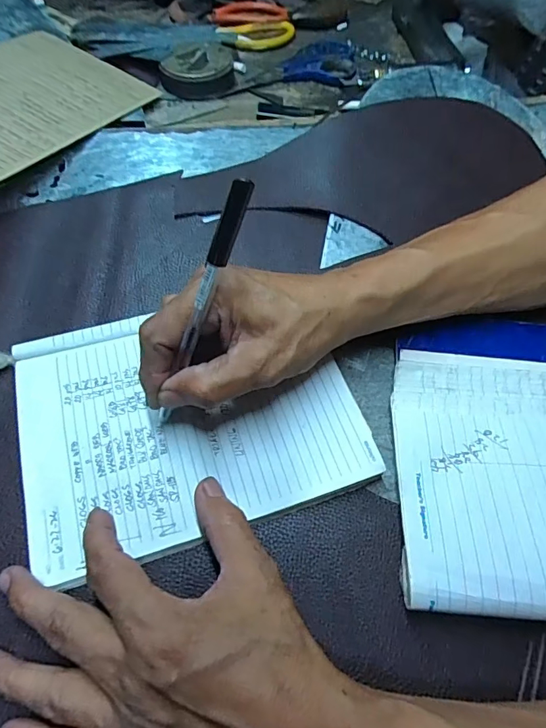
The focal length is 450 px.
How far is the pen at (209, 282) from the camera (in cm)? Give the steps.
Opposite edges: (244, 180), (179, 369)
Actual size parallel to the image plane ≈ 10.3 cm
Apparent size = √((244 − 179)² + (369 − 180)²) = 200 px
Depth = focal length × actual size / apparent size = 450 × 10.3 / 200 = 23.2 cm
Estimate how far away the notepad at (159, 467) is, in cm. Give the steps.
Opposite edges: (26, 540), (367, 422)
Actual size parallel to the image plane ≈ 22.2 cm
Apparent size = √((367 − 26)² + (540 − 422)²) = 361 px
Depth = focal length × actual size / apparent size = 450 × 22.2 / 361 = 27.7 cm
